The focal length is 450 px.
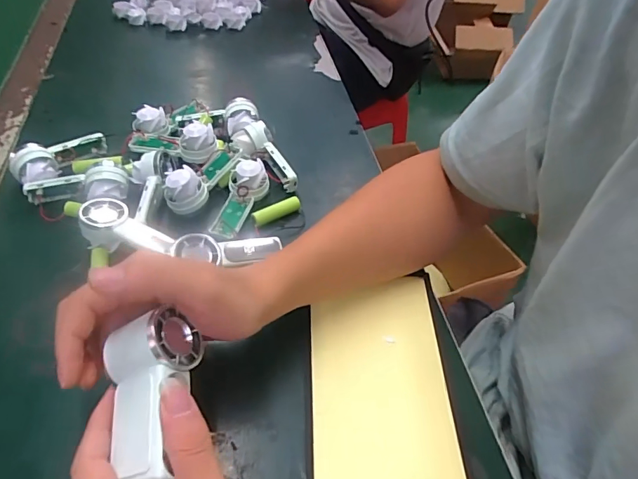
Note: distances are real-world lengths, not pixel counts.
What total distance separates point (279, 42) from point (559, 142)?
524mm

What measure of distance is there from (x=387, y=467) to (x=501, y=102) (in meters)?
0.27

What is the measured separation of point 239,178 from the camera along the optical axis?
1.433ft

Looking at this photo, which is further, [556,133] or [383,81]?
[383,81]

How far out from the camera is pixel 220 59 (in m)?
0.64

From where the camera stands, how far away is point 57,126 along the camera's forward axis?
0.52 m

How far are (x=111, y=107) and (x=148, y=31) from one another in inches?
8.06

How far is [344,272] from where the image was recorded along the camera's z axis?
1.146ft

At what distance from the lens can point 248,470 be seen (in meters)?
0.29

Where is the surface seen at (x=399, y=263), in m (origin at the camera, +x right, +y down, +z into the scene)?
(0.066, 0.020, 0.375)

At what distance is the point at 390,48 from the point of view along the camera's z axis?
95.8 cm

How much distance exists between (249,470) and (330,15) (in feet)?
2.95

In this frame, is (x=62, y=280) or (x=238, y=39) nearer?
(x=62, y=280)

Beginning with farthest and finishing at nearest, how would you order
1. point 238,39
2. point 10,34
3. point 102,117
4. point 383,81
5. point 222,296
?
1. point 10,34
2. point 383,81
3. point 238,39
4. point 102,117
5. point 222,296

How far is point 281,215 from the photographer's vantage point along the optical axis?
17.26 inches

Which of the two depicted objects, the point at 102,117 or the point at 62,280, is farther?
the point at 102,117

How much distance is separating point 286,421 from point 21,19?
1.52 meters

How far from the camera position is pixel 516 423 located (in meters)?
0.36

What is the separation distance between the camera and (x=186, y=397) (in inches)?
8.99

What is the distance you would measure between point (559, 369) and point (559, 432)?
51 millimetres

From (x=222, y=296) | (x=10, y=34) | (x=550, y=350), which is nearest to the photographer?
(x=222, y=296)

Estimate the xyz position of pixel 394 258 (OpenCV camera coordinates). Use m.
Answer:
(0.061, 0.015, 0.370)

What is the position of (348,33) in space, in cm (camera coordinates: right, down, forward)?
(6.0, -42.8, 93.6)
